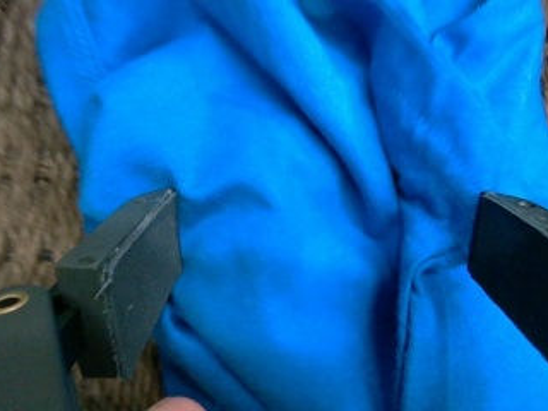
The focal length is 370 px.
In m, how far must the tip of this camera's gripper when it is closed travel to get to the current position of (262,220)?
0.028

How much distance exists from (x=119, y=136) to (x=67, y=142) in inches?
2.19

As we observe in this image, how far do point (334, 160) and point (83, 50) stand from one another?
0.069m

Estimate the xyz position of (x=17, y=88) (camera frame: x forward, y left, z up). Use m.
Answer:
(0.132, 0.089, 0.041)

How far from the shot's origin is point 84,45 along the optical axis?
0.309 ft

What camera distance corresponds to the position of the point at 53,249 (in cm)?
12.8

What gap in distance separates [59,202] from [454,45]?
0.138 meters

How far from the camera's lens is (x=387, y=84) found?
0.096 m

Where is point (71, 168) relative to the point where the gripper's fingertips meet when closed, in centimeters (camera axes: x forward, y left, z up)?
(2.0, 8.5, 2.0)

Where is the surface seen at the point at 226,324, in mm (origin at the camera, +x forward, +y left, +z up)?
(88, 11, -28)

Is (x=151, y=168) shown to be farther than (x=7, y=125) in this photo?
No

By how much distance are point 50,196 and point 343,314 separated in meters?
0.106

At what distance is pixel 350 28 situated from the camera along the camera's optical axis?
0.098m

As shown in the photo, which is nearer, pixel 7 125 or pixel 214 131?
pixel 214 131

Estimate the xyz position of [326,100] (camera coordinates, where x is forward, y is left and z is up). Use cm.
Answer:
(9.2, -1.3, 2.6)

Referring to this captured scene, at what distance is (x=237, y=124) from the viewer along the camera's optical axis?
93mm

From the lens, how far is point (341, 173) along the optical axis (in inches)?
3.79

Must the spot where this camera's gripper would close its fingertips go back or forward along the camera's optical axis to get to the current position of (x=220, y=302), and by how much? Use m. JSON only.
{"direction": "back", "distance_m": 0.024}

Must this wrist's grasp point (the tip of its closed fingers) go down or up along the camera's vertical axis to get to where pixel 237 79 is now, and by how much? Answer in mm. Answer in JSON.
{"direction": "up", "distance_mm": 40}

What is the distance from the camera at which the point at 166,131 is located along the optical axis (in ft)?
0.301

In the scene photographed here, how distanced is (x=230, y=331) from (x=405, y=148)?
6.3cm

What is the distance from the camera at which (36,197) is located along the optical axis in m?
0.129

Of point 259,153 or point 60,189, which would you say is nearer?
point 259,153

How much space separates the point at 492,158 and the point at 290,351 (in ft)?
0.221

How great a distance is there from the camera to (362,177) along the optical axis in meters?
0.094
